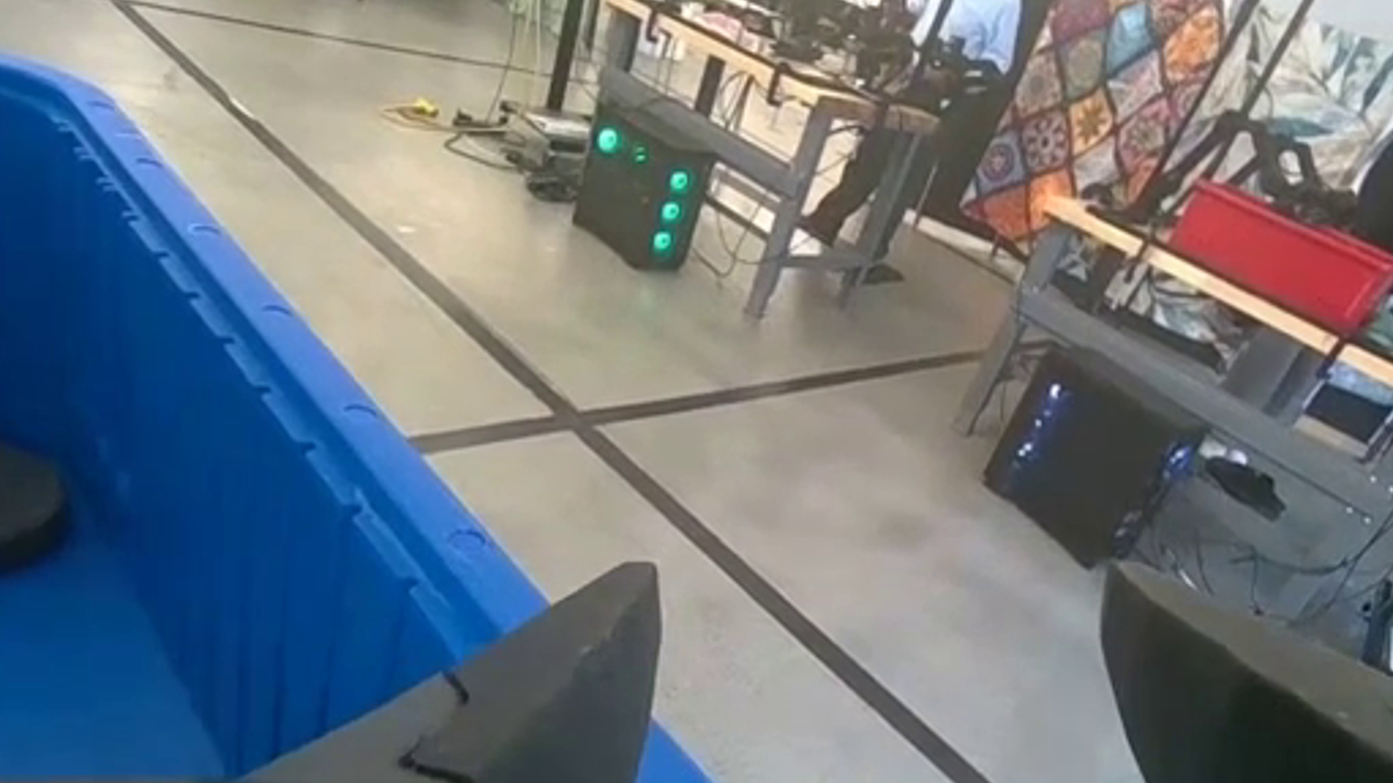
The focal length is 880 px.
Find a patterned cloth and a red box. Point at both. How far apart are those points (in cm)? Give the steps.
Patterned cloth: at (1127, 47), depth ≈ 458.0 cm
Red box: at (1315, 271), depth ≈ 228.4 cm
Difference across the image ≈ 176.8 cm
Depth difference = 458.0 − 228.4 = 229.6 cm
Distance = √(difference across the image² + depth difference²) = √(176.8² + 229.6²) = 289.8 cm
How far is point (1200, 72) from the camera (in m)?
4.308
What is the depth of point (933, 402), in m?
3.199
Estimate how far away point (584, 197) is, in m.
3.421
